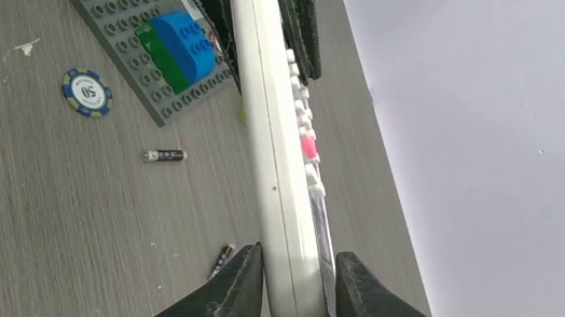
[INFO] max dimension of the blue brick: 5.8 cm
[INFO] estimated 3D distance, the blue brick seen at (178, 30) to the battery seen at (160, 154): 10.6 cm
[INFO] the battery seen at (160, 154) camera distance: 39.0 cm
